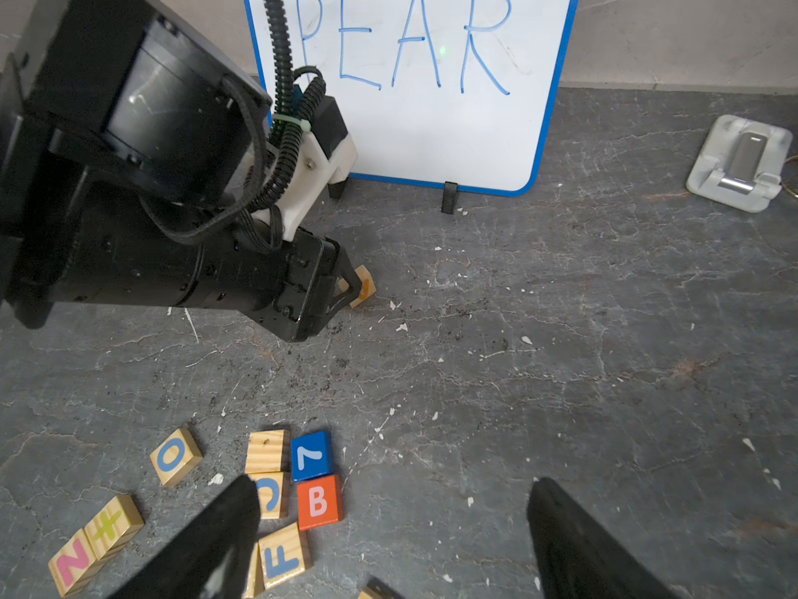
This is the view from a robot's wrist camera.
> how far do the fingers have to go forward to get to the wooden block at (x=284, y=547)
Approximately 3.0 inches.
> In which direction and by how much should the end effector translate sideways to align with the wooden block at (x=284, y=547)?
Best guess: 3.2 inches to the left.
